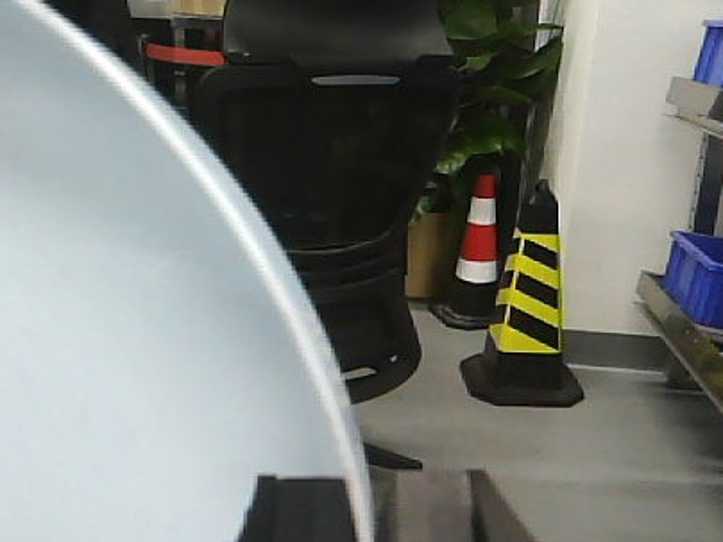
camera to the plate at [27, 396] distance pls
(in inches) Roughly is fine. 6 in
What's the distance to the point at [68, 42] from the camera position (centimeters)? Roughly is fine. 11 cm
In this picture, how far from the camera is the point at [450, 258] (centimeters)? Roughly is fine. 327 cm
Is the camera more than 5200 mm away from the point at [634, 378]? No
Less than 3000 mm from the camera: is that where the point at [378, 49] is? Yes
